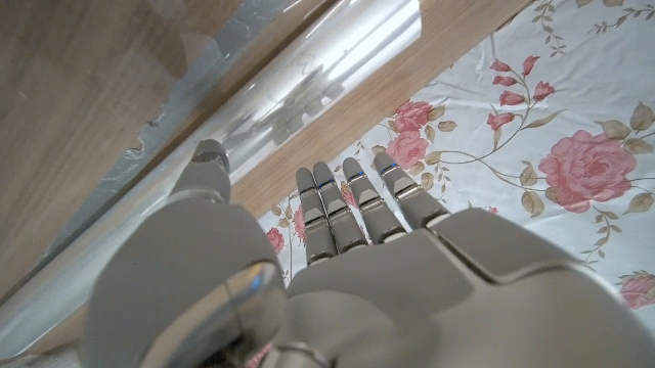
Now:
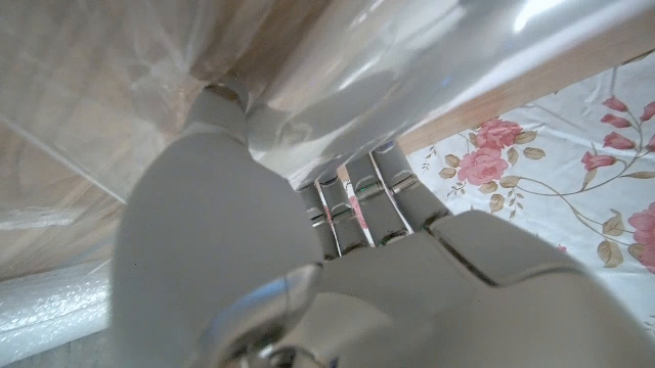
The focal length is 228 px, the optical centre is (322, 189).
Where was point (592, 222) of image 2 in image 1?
[510, 177]
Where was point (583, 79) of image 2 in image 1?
[469, 50]
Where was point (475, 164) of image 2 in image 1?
[399, 148]
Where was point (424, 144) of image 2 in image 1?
[351, 141]
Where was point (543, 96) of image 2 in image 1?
[442, 72]
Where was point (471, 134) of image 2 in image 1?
[390, 121]
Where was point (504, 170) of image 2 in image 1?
[425, 148]
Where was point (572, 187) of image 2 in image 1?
[486, 149]
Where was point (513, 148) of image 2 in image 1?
[428, 126]
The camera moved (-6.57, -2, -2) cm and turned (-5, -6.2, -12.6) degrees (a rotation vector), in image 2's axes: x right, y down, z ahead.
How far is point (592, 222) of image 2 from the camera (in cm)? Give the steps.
Same point in image 1: (510, 177)
Lens distortion: small
Without the rotation = (510, 177) rotated by (5, 6.2, 12.6) degrees = (556, 203)
Parallax in x = 556 − 592 = -36 px
Pixels from centre = 556 − 322 = 234 px
Depth = (focal length × move right − pixels from centre × move ahead) ÷ parallax = (228 × (-6.57) − 234 × (-2)) ÷ (-36) = (-1497.96 − (-468)) ÷ (-36) = -1029.96 ÷ (-36) = 28.6 cm
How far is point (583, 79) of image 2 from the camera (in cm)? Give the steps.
Same point in image 1: (469, 50)
Lens distortion: small, but non-square pixels can throw off triangulation
Depth ≈ 29.8 cm
